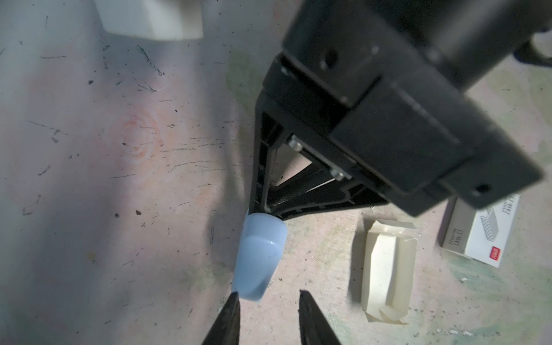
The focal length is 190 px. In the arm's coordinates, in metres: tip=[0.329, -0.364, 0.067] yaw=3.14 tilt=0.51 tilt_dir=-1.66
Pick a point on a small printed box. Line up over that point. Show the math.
Small printed box: pixel (478, 231)
Where the gripper would land: (265, 284)
Error right in the image ≈ 0.158 m
Error up in the image ≈ 0.022 m
Image right, in the arm's axes = (cos(yaw), sin(yaw)) = (cos(3.14), sin(3.14)) = (-1.000, 0.002)
Image up, in the arm's axes = (-sin(yaw), cos(yaw)) = (-0.002, -1.000)
Move = error right · image right + error up · image up = 0.158 · (-1.000, 0.002) + 0.022 · (-0.002, -1.000) = (-0.158, -0.022) m
Goal = tip + move = (0.329, -0.364) + (-0.158, -0.022) = (0.171, -0.386) m
Length of the move = √((-0.158)² + (-0.022)²) = 0.160 m
Lined up before the move (within 0.02 m)? 0.160 ≥ 0.02, so no
